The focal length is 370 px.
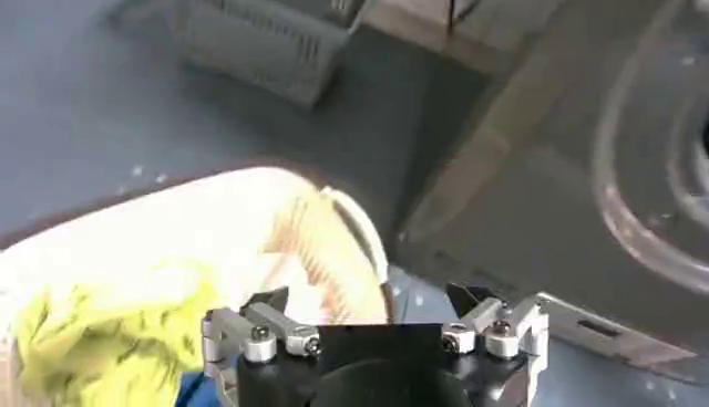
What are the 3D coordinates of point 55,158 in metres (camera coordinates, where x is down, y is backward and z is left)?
(-0.093, -0.678, 0.560)

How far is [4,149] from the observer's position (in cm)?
65.0

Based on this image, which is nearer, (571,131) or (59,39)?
(571,131)

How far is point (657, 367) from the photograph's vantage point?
27.37 inches

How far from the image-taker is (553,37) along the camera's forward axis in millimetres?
330

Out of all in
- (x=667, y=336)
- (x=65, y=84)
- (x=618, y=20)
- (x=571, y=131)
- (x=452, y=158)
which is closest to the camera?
(x=618, y=20)

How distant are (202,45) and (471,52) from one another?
0.90 metres

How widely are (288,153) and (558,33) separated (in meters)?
0.60

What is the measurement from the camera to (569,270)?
0.54m

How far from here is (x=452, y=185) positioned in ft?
1.61

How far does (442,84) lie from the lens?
113.1cm

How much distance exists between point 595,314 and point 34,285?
780 mm

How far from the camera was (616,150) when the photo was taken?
375 mm

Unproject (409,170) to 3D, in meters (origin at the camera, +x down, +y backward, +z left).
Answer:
(-0.090, -0.884, -0.130)

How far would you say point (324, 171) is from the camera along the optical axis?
2.685 ft

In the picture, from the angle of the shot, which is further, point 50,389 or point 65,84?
point 65,84

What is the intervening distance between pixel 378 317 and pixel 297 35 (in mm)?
617

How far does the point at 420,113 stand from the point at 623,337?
2.260 ft

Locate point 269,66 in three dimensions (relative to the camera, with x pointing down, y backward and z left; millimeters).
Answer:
(-330, -849, 200)

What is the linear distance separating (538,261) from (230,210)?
0.45m

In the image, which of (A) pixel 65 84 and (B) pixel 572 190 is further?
(A) pixel 65 84

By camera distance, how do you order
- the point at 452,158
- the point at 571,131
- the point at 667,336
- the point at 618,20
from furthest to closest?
1. the point at 667,336
2. the point at 452,158
3. the point at 571,131
4. the point at 618,20

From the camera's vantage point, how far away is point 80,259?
1.339 feet
